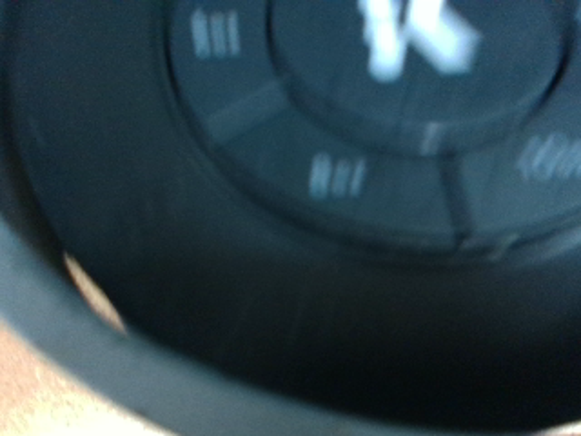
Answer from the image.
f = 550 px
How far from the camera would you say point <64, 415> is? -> 34.7cm.
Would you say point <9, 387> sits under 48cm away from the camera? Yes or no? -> Yes.
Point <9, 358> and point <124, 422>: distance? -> 8.5cm.
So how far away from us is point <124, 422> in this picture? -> 34.6cm.
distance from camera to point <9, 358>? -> 35.7cm.
